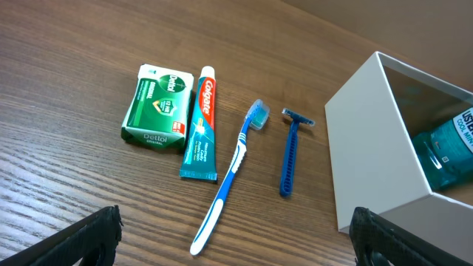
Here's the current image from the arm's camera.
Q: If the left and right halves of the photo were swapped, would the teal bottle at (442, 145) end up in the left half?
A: yes
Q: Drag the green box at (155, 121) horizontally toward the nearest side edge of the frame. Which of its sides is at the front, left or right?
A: left
